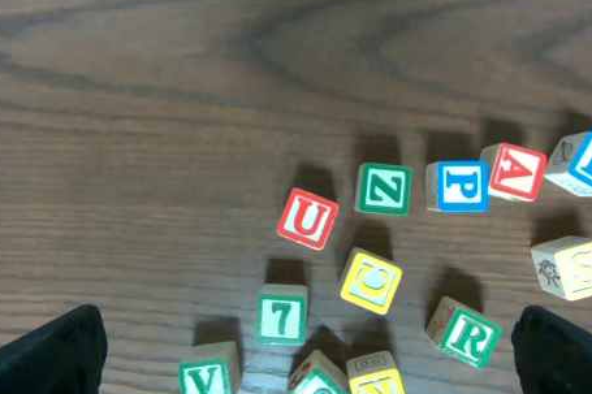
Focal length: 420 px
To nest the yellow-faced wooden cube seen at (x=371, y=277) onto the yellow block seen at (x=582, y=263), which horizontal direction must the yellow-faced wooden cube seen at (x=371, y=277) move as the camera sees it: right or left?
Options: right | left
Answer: right
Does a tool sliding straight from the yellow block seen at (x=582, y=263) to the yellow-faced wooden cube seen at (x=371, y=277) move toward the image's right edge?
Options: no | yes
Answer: no
